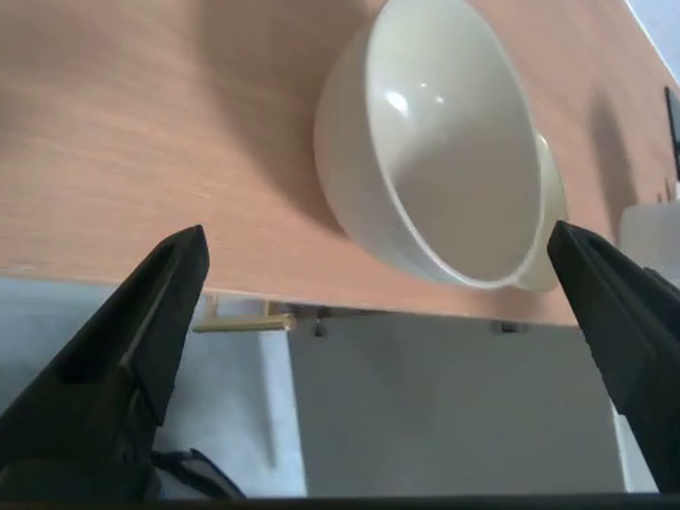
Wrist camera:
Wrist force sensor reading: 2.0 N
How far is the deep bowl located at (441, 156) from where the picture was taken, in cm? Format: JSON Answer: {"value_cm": 28.0}
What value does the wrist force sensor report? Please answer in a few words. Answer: 2.0 N
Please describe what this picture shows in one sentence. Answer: A cream-coloured bowl rests near the edge of a wooden surface between two dark gripper fingers, with another pale object partly hidden behind it.
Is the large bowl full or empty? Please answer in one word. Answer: Empty
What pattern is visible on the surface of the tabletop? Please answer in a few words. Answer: A light wood grain
